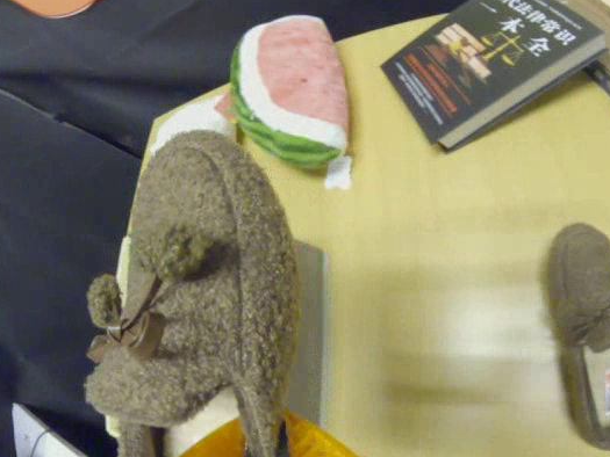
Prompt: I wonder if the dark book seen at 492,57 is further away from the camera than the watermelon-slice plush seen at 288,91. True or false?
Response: False.

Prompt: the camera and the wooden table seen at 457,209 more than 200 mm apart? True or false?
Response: True.

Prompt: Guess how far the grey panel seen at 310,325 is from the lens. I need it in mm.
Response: 402 mm.

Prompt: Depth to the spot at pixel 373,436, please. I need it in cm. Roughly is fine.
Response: 34 cm.

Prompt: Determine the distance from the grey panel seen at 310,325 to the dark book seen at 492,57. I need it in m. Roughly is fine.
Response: 0.41 m.

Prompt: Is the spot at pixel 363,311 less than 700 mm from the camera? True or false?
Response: True.

